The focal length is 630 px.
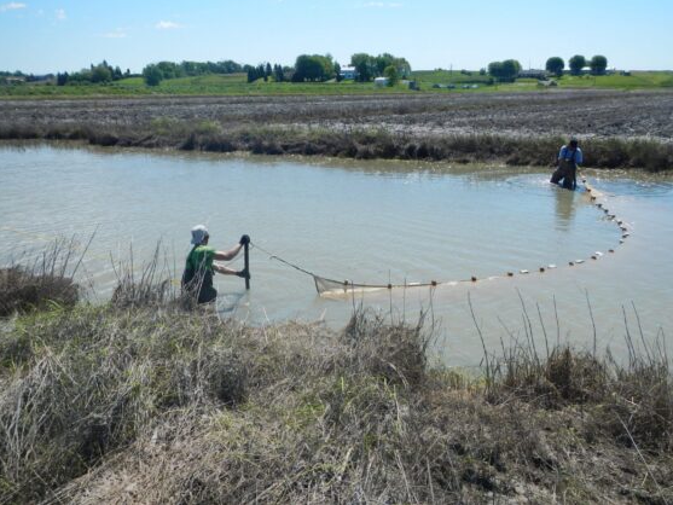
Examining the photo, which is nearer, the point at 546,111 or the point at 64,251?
the point at 64,251

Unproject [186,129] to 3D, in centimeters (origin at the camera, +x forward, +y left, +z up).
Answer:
(2765, 656, 538)

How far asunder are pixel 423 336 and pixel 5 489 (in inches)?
132

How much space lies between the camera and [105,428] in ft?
12.6

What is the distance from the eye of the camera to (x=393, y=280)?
9.64 m

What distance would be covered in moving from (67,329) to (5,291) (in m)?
2.65

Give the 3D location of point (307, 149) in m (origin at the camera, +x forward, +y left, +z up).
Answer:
(24.85, 1.14, 4.09)

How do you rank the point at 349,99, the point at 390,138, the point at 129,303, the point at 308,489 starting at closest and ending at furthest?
1. the point at 308,489
2. the point at 129,303
3. the point at 390,138
4. the point at 349,99

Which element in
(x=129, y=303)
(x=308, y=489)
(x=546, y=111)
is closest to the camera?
(x=308, y=489)

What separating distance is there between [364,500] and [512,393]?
74.1 inches

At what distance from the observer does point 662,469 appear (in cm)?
392

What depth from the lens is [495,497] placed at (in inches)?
144

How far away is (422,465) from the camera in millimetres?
3686

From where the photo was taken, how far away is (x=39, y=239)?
11.8 metres

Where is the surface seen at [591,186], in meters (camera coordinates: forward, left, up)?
(17.81, -7.31, 1.89)

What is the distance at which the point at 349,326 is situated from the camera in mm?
5854

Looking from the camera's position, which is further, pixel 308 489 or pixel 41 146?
pixel 41 146

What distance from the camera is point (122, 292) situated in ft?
20.3

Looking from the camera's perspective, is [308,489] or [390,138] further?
[390,138]

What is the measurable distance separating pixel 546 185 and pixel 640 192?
249 cm

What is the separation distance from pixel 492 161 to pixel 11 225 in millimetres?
15488

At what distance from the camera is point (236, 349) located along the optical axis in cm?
487

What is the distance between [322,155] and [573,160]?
1057 centimetres
